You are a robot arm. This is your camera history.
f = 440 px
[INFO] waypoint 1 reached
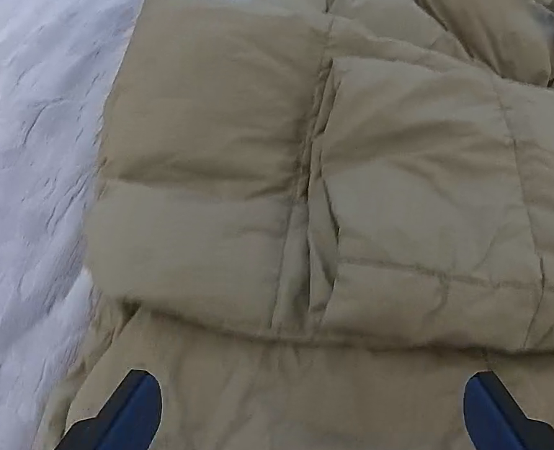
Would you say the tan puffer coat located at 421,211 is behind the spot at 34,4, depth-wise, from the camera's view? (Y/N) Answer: N.
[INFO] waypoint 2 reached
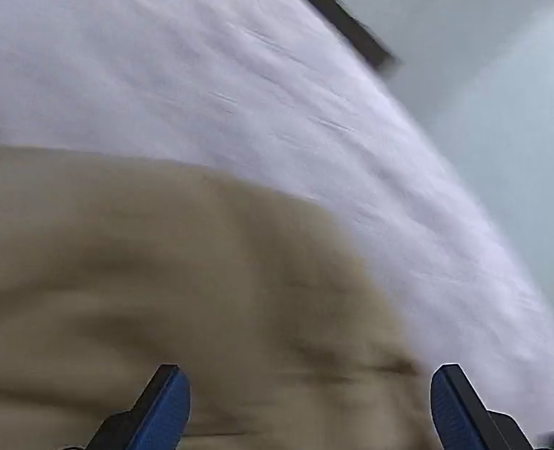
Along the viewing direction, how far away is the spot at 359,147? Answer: 48.2 centimetres.
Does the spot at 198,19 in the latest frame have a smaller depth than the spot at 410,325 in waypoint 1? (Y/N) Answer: N.
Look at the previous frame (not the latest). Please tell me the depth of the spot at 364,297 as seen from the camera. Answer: 16.2 centimetres.
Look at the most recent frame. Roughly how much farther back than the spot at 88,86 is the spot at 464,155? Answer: 88.7 centimetres.
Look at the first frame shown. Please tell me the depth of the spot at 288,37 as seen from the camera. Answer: 20.7 centimetres.
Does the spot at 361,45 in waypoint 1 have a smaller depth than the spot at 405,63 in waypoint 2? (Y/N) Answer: Y.
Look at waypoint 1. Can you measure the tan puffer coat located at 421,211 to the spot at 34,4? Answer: 37.1 centimetres.
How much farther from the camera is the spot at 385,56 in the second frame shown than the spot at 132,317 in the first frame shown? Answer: 109.0 centimetres.
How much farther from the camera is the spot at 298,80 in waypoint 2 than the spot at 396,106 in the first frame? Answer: 29.3 centimetres.
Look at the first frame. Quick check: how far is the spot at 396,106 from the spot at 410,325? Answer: 9.8 centimetres.
